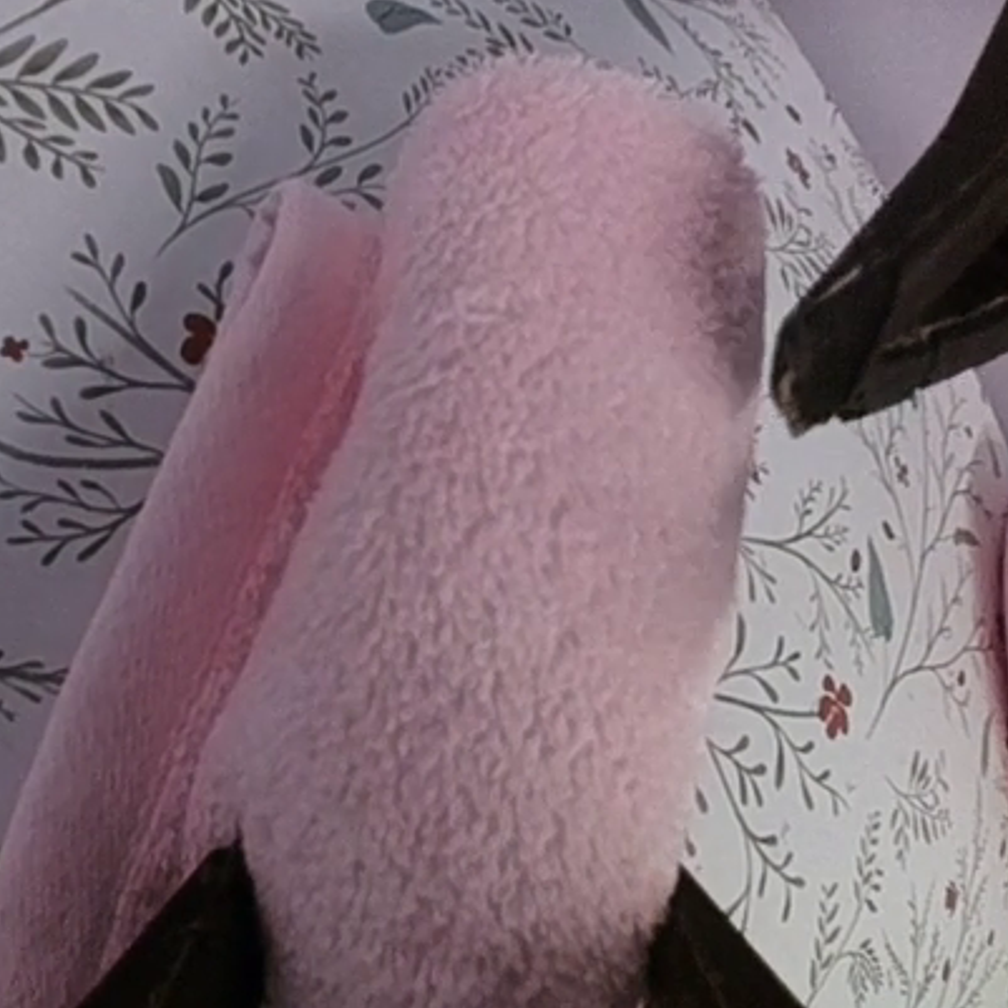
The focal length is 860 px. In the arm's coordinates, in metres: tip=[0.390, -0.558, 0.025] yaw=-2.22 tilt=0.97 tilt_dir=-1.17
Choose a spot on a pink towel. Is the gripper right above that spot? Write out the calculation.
Pink towel: pixel (400, 649)
Going straight down, the gripper lands at: (323, 864)
Offset right in the image ≈ -0.022 m, ignoring height (the point only appears right of the landing spot because of the viewpoint)
Offset up in the image ≈ 0.025 m
Image right, in the arm's axes = (cos(yaw), sin(yaw)) = (cos(-2.22), sin(-2.22)) = (-0.605, -0.797)
Image up, in the arm's axes = (-sin(yaw), cos(yaw)) = (0.797, -0.605)
Move = offset right × image right + offset up × image up = -0.022 × (-0.605, -0.797) + 0.025 × (0.797, -0.605) = (0.033, 0.002) m
Target = tip + move = (0.390, -0.558) + (0.033, 0.002) = (0.423, -0.556) m
Length of the move = √(0.033² + 0.002²) = 0.033 m
Lined up (within 0.02 m)? 0.033 ≥ 0.02, so no
